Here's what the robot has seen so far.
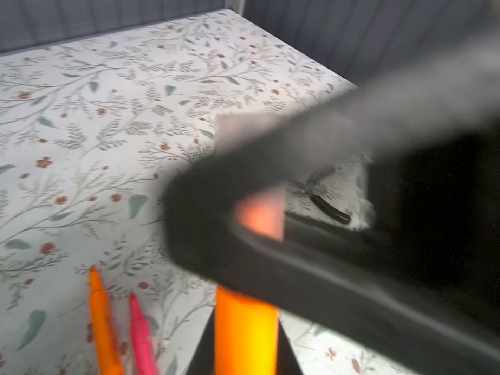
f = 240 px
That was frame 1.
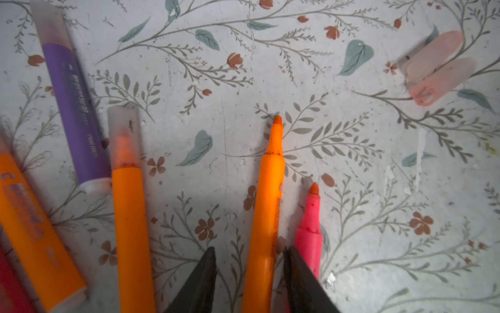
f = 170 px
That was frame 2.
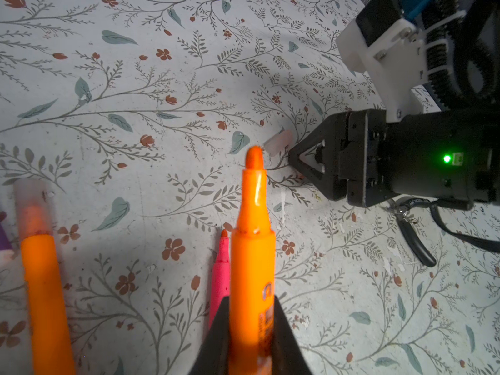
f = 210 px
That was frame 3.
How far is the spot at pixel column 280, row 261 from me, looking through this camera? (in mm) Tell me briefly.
Approximately 193 mm.
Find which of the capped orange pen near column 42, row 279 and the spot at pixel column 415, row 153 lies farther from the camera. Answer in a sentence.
The more distant is the spot at pixel column 415, row 153.
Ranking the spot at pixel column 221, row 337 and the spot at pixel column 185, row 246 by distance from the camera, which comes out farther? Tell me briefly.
The spot at pixel column 185, row 246.
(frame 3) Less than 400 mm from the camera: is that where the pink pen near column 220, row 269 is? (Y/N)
Y
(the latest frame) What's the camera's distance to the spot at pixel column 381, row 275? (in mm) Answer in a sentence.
The depth is 233 mm.
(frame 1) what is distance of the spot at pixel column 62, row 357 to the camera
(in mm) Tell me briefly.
About 189 mm from the camera.
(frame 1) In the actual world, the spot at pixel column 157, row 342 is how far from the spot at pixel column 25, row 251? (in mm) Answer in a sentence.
It comes to 152 mm.
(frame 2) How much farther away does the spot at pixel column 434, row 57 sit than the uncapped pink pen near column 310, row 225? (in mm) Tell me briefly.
21 mm farther.
